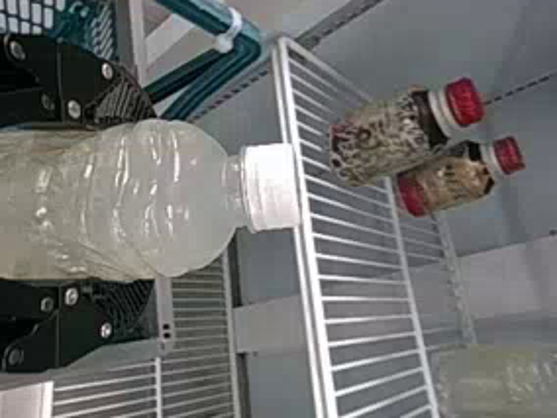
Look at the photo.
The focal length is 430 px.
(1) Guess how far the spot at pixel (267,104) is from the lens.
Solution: approx. 51.2 centimeters
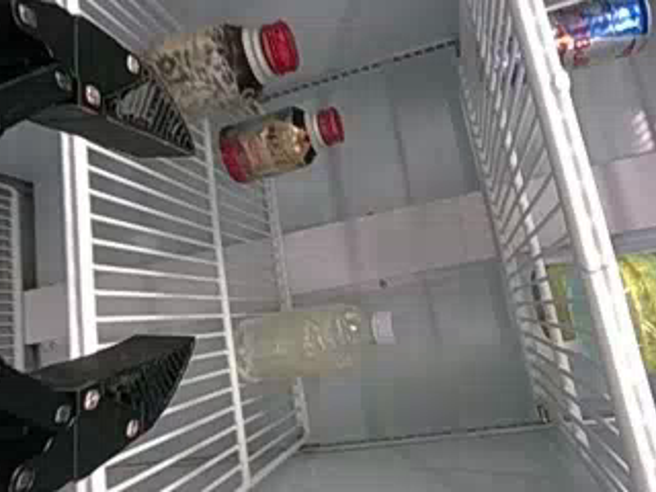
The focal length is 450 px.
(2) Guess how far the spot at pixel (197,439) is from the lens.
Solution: approx. 57.2 centimeters
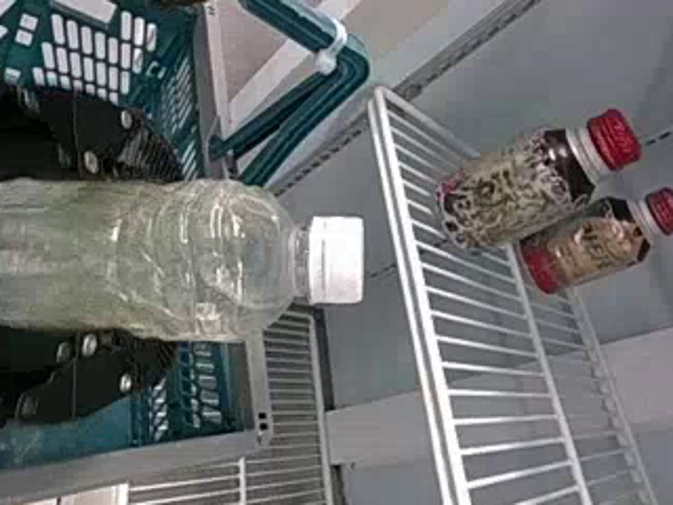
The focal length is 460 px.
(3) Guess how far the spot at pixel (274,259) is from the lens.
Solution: approx. 15.3 centimeters
